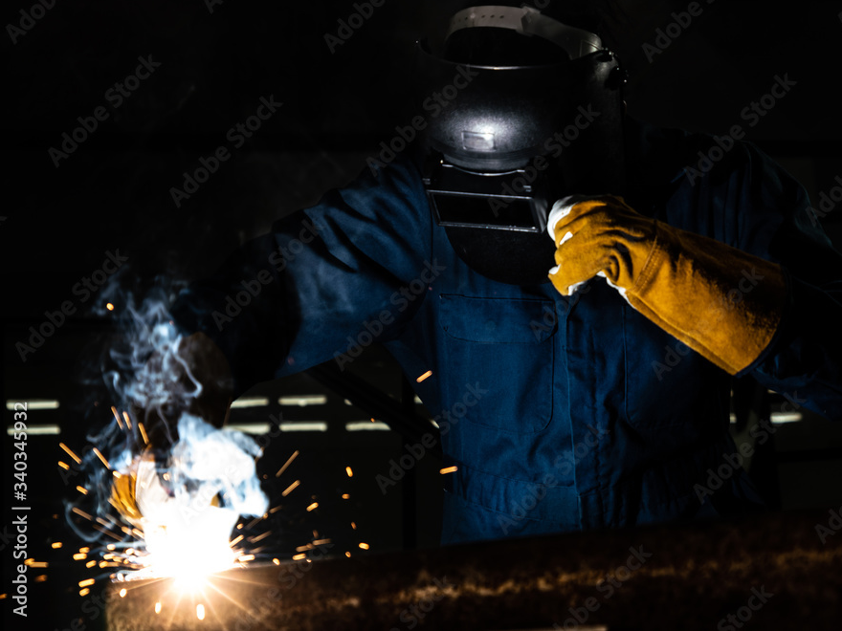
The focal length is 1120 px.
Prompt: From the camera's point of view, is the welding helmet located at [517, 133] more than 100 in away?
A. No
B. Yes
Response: A

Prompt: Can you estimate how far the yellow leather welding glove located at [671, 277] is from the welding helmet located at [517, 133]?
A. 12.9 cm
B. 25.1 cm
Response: B

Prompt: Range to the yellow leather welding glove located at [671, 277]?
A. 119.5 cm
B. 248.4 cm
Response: A

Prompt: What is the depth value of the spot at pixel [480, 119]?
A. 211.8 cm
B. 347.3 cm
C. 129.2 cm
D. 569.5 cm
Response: C

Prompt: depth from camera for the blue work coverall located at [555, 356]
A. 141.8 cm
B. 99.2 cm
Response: A

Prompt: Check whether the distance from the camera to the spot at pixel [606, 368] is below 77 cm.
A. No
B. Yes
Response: A

